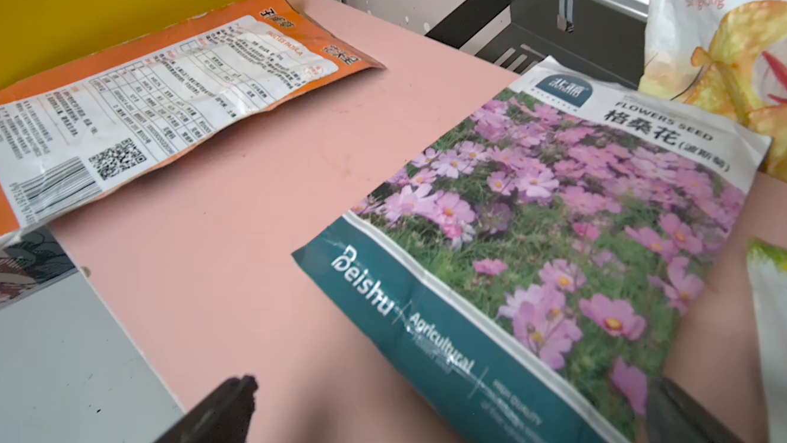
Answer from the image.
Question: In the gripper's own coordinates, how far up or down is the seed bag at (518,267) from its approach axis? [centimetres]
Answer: up 0.4

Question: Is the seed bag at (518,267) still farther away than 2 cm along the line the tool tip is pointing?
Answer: Yes.

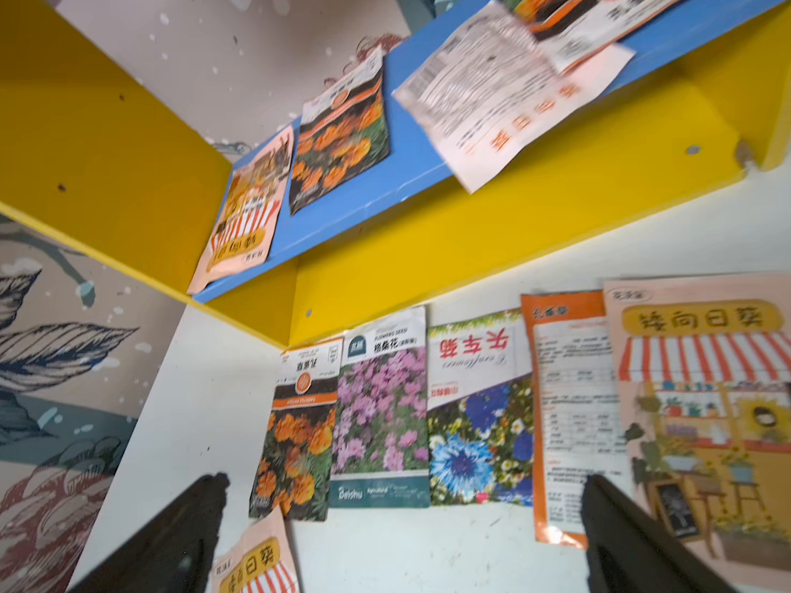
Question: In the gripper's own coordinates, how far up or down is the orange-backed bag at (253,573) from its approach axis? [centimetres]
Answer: down 29.8

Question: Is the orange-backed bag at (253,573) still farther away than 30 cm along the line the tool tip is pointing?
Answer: No.

